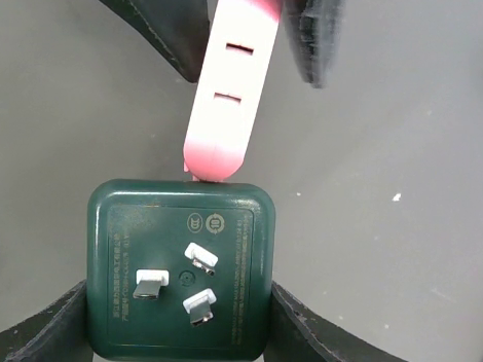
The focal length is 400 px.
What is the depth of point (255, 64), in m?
0.103
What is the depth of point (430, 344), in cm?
25.5
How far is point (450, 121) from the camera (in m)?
0.256
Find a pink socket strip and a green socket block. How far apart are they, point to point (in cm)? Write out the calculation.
Pink socket strip: at (246, 22), depth ≈ 10.2 cm
Green socket block: at (143, 222), depth ≈ 11.9 cm
Offset in the image plane ≈ 5.8 cm
Depth offset = 11.9 - 10.2 = 1.7 cm
Distance = sqrt(offset in the image plane^2 + depth offset^2) = sqrt(5.8^2 + 1.7^2) = 6.0 cm
